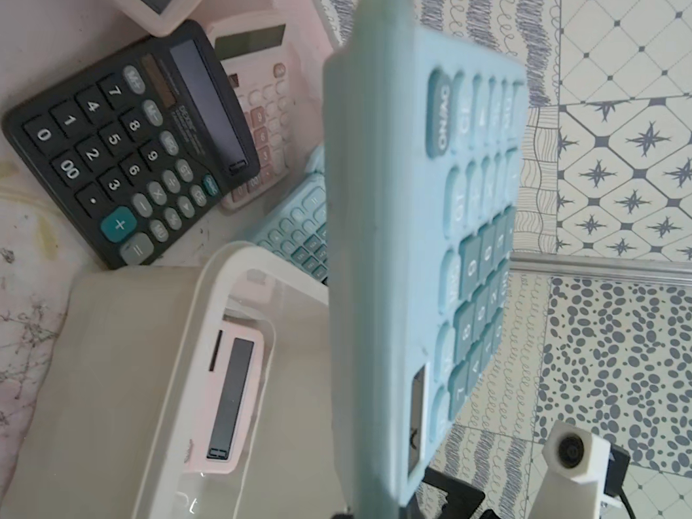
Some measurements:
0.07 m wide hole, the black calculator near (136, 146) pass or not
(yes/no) no
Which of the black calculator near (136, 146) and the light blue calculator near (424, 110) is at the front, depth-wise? light blue calculator
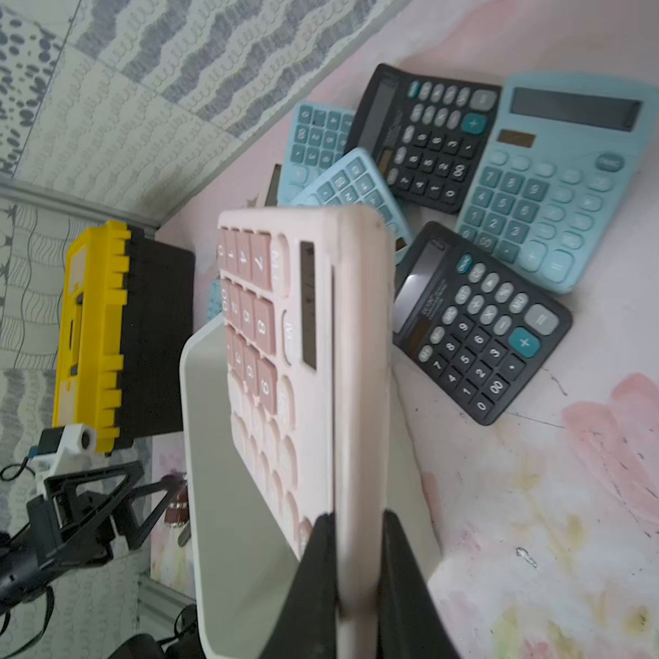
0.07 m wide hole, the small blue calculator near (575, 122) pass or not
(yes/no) no
